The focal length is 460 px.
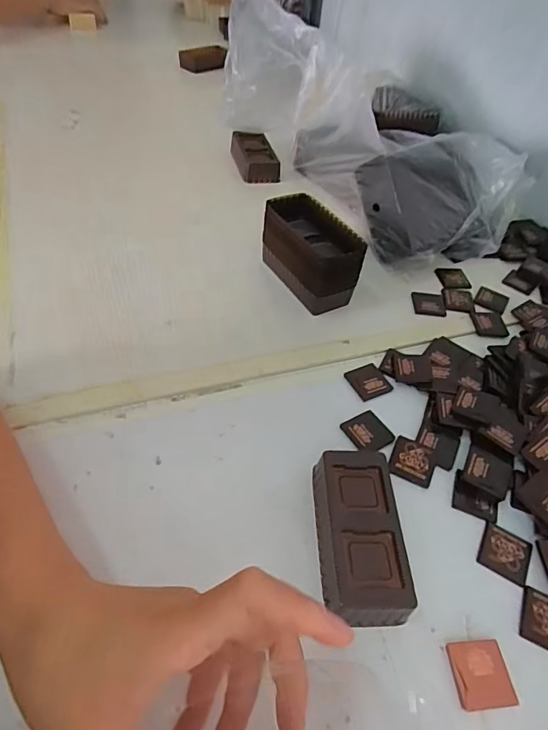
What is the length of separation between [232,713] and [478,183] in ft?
1.877

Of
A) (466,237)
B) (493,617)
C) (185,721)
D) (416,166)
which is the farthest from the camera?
(466,237)

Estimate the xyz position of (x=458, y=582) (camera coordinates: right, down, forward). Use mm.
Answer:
(126, 149, 317)

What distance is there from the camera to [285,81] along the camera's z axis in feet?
2.105

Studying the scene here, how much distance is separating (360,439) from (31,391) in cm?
27.6

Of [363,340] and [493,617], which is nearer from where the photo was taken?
[493,617]

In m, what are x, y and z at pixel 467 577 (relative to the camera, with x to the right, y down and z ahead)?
(0.134, 0.147, 0.321)

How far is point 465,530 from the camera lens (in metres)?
0.343

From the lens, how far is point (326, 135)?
60.3cm

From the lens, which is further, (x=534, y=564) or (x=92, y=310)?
(x=92, y=310)

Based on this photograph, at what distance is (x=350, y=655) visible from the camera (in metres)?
0.280

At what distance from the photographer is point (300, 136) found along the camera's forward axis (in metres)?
0.652

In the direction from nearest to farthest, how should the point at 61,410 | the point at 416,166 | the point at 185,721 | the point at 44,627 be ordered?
the point at 44,627 < the point at 185,721 < the point at 61,410 < the point at 416,166

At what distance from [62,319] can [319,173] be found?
39.6 centimetres

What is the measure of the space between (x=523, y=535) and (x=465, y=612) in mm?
79

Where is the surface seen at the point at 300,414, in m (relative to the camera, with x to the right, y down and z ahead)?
(0.023, 0.042, 0.394)

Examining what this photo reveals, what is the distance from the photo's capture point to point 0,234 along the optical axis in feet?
1.742

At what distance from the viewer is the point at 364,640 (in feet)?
0.942

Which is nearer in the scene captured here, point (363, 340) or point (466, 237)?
point (363, 340)

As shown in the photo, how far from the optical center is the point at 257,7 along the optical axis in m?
0.641

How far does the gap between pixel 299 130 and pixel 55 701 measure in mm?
674

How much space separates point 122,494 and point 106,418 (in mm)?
70

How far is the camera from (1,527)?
242mm
